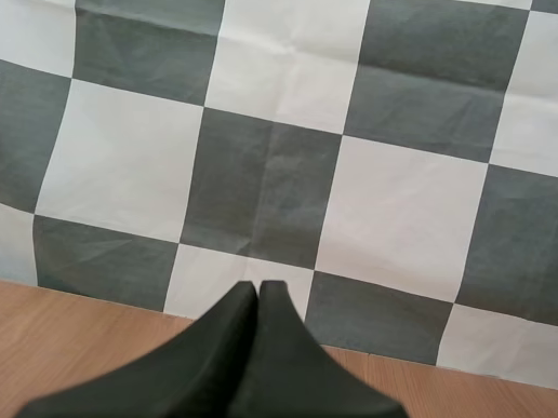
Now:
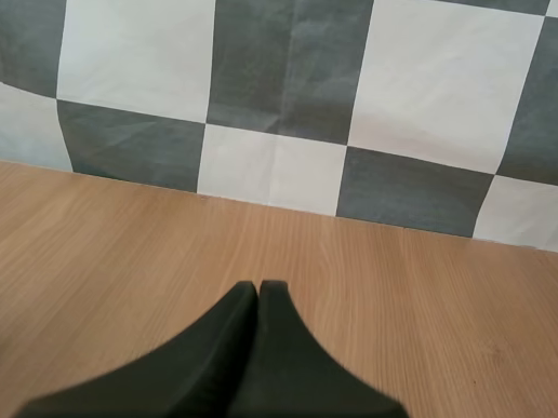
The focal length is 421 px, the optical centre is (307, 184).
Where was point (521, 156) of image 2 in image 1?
[477, 286]
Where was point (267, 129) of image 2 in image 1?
[238, 251]
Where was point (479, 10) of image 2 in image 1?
[432, 155]
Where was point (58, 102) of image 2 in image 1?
[36, 216]
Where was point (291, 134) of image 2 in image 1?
[261, 257]
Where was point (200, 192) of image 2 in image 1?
[167, 312]
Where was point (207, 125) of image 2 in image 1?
[180, 245]
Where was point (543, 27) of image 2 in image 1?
[487, 173]
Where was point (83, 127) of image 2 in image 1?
[57, 242]
